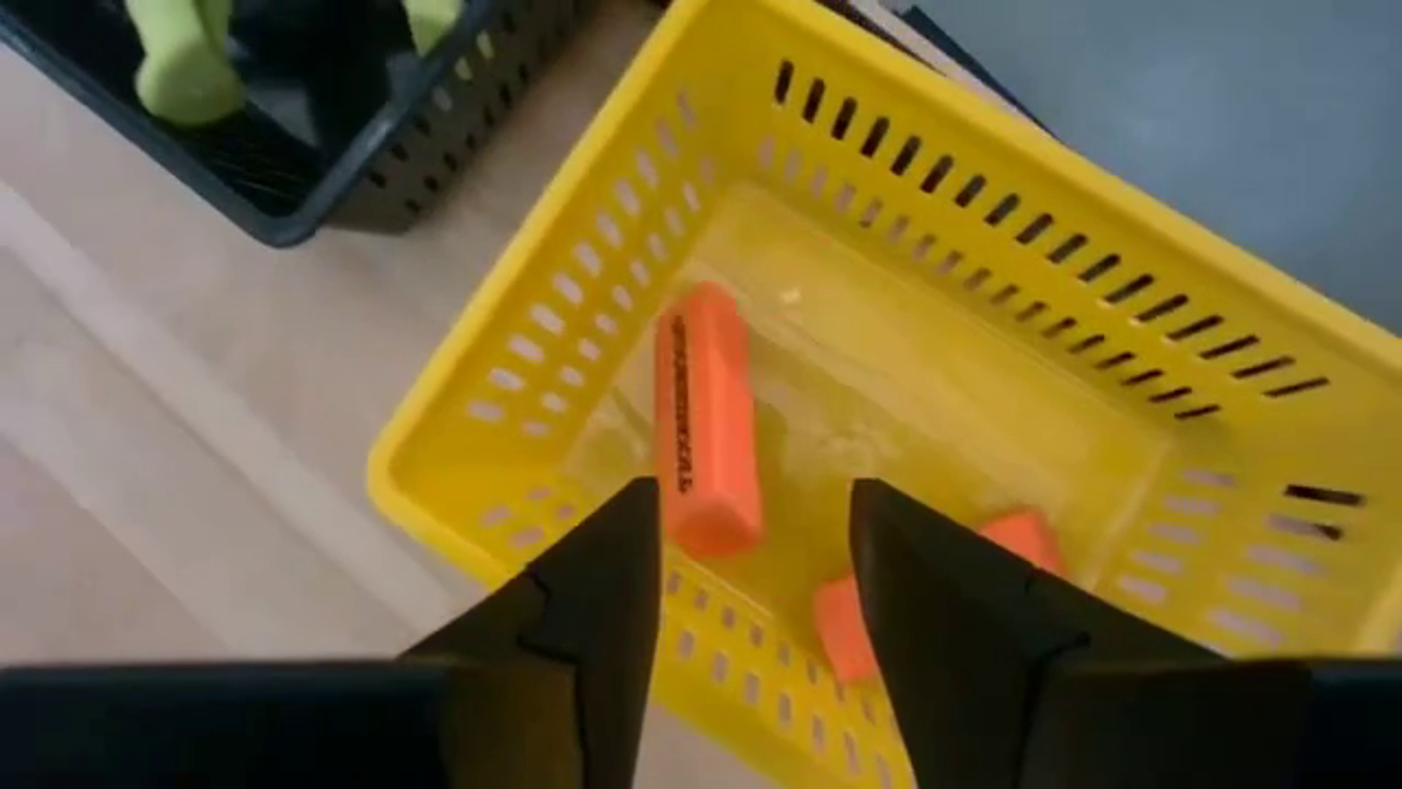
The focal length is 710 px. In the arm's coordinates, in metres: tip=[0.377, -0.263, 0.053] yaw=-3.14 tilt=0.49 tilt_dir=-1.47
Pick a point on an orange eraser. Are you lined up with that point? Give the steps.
Orange eraser: at (704, 402)
Going straight down, the gripper lands at: (760, 504)
Gap right in the image ≈ -0.012 m
Gap up in the image ≈ 0.022 m
Image right, in the arm's axes = (cos(yaw), sin(yaw)) = (cos(-3.14), sin(-3.14)) = (-1.000, -0.002)
Image up, in the arm's axes = (-sin(yaw), cos(yaw)) = (0.002, -1.000)
Move = gap right × image right + gap up × image up = -0.012 × (-1.000, -0.002) + 0.022 × (0.002, -1.000) = (0.012, -0.022) m
Target = tip + move = (0.377, -0.263) + (0.012, -0.022) = (0.389, -0.285) m
Distance to move = √(0.012² + (-0.022)²) = 0.025 m
Lined up (within 0.02 m)? 0.025 ≥ 0.02, so no
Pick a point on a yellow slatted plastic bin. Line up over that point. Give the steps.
Yellow slatted plastic bin: at (1030, 349)
Going straight down, the gripper lands at: (760, 504)
Gap right in the image ≈ 0.065 m
Gap up in the image ≈ 0.037 m
Image right, in the arm's axes = (cos(yaw), sin(yaw)) = (cos(-3.14), sin(-3.14)) = (-1.000, -0.002)
Image up, in the arm's axes = (-sin(yaw), cos(yaw)) = (0.002, -1.000)
Move = gap right × image right + gap up × image up = 0.065 × (-1.000, -0.002) + 0.037 × (0.002, -1.000) = (-0.065, -0.037) m
Target = tip + move = (0.377, -0.263) + (-0.065, -0.037) = (0.312, -0.300) m
Distance to move = √((-0.065)² + (-0.037)²) = 0.075 m
Lined up before the move (within 0.02 m)? 0.075 ≥ 0.02, so no
